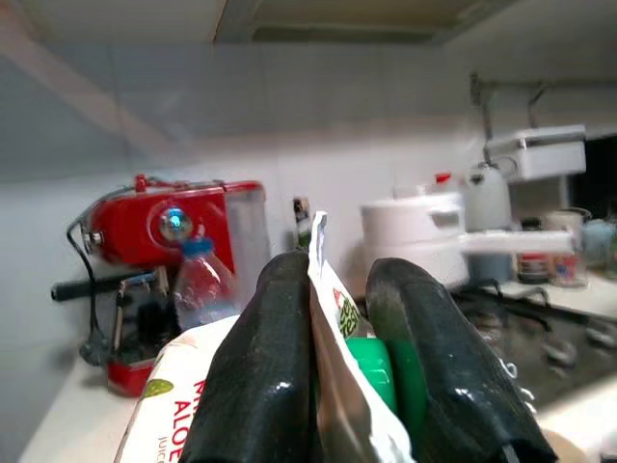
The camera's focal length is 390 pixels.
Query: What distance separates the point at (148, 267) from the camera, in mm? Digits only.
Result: 508
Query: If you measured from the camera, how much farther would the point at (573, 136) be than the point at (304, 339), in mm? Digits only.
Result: 884
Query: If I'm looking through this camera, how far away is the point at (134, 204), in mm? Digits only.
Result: 496
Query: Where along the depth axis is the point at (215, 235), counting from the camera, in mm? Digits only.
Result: 532
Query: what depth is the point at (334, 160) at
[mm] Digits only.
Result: 853
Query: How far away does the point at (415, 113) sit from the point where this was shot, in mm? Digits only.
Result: 921
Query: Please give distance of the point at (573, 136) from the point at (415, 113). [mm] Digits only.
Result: 396
